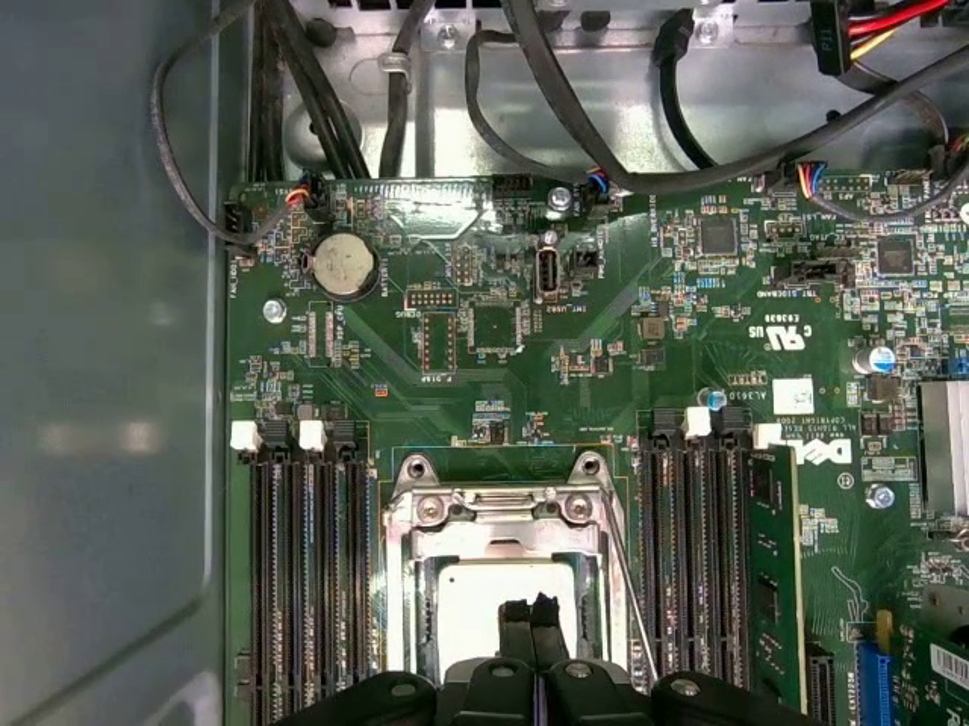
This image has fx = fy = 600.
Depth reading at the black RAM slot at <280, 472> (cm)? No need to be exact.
19 cm
